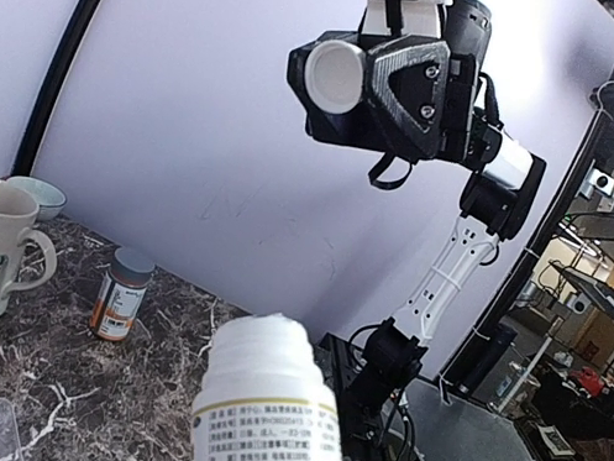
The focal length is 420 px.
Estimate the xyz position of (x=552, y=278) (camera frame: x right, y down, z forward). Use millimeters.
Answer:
(546, 97, 827)

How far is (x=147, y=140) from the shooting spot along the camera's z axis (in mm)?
750

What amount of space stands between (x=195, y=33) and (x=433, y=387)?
863 mm

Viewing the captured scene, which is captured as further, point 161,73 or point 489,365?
point 489,365

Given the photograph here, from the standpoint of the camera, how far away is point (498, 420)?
86.6 centimetres

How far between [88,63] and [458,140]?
75.7 cm

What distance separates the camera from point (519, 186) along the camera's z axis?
0.521m

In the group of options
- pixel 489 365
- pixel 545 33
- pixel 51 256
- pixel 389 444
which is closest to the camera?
pixel 51 256

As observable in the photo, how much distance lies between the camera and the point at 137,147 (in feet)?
2.472

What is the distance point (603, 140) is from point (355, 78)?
2.831ft

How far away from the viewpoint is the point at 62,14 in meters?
0.631

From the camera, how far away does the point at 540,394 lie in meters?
3.010

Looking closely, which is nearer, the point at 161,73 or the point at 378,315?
the point at 161,73

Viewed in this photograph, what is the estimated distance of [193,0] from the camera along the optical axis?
691 mm

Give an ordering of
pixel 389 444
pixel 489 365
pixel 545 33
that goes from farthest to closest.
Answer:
pixel 489 365 → pixel 545 33 → pixel 389 444

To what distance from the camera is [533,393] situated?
10.013ft

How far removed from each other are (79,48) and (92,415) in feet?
2.284

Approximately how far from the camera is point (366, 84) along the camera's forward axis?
0.530 feet

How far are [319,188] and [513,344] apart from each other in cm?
56.9

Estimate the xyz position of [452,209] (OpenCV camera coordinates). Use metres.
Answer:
(0.281, -0.042, 0.785)

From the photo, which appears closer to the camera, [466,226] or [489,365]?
[466,226]

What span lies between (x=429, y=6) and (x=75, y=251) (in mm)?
613

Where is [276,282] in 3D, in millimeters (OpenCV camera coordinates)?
(-60, 101, 818)
